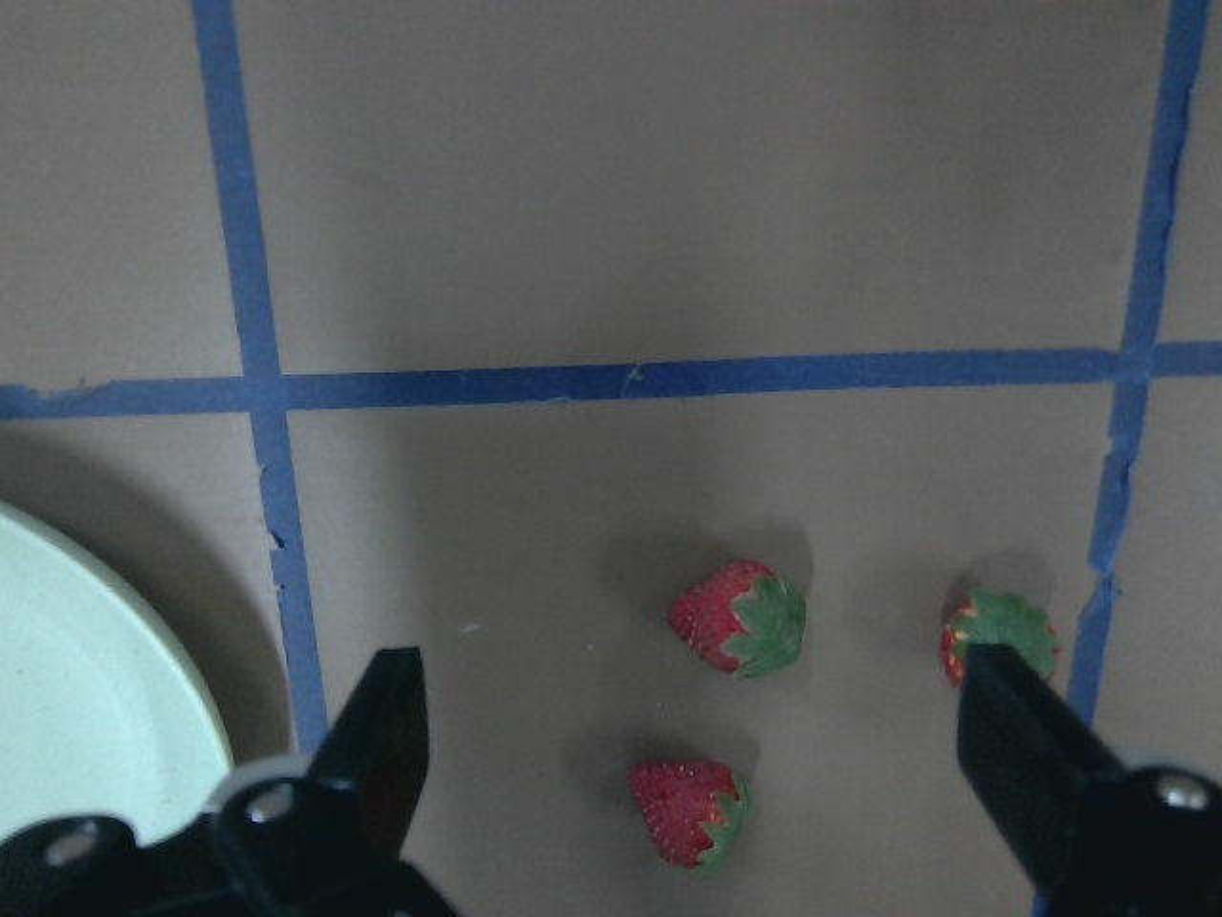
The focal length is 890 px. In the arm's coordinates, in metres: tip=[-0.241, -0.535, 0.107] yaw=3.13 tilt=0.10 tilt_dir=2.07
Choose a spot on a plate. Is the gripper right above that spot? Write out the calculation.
Plate: at (111, 730)
Where the gripper would land: (657, 495)
Error right in the picture ≈ -0.160 m
Error up in the picture ≈ -0.065 m
Picture right, in the arm's axes = (cos(yaw), sin(yaw)) = (cos(3.13), sin(3.13)) = (-1.000, 0.012)
Picture up, in the arm's axes = (-sin(yaw), cos(yaw)) = (-0.012, -1.000)
Move = error right × picture right + error up × picture up = -0.160 × (-1.000, 0.012) + (-0.065) × (-0.012, -1.000) = (0.161, 0.063) m
Target = tip + move = (-0.241, -0.535) + (0.161, 0.063) = (-0.080, -0.472) m
Length of the move = √(0.161² + 0.063²) = 0.173 m
Lined up (within 0.02 m)? 0.173 ≥ 0.02, so no
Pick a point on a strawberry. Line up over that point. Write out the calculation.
Strawberry: at (694, 801)
Where the gripper would land: (657, 495)
Error right in the picture ≈ 0.008 m
Error up in the picture ≈ -0.086 m
Picture right, in the arm's axes = (cos(yaw), sin(yaw)) = (cos(3.13), sin(3.13)) = (-1.000, 0.012)
Picture up, in the arm's axes = (-sin(yaw), cos(yaw)) = (-0.012, -1.000)
Move = error right × picture right + error up × picture up = 0.008 × (-1.000, 0.012) + (-0.086) × (-0.012, -1.000) = (-0.007, 0.086) m
Target = tip + move = (-0.241, -0.535) + (-0.007, 0.086) = (-0.248, -0.449) m
Length of the move = √((-0.007)² + 0.086²) = 0.086 m
Lined up already (within 0.02 m)? 0.086 ≥ 0.02, so no
